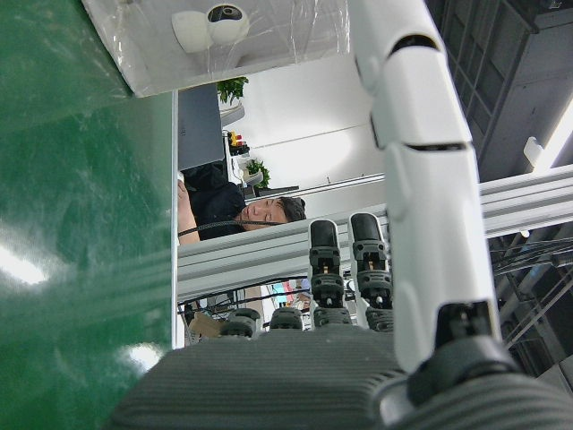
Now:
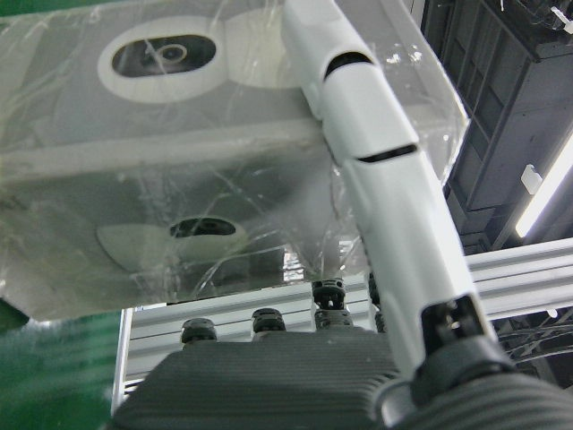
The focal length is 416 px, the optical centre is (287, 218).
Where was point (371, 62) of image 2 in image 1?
moved
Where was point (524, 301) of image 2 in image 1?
[499, 223]
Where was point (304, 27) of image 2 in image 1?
out of view
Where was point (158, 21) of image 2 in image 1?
out of view
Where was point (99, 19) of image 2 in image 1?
out of view
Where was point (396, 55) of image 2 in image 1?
out of view
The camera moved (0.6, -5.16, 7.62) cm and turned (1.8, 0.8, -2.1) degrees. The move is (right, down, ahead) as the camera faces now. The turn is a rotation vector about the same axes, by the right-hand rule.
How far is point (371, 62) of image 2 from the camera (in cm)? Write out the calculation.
Match in image 1: it moved, so can't triangulate
Depth by eye ≈ 8.7 cm
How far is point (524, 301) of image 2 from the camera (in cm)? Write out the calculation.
Match in image 1: (499, 223)
Lens distortion: small
Corrected for the turn = (499, 223) rotated by (-1.8, -0.8, 2.1) degrees = (491, 244)
Disparity in y = 244 - 301 = -57 px
Pixels from centre = 244 - 218 = 26 px
Depth = (focal length × move down - pixels from centre × move ahead) / disparity = (416 × (-5.16) - 26 × 7.62) / (-57) = (-2146.56 - 198.12) / (-57) = -2344.68 / (-57) = 41.1 cm
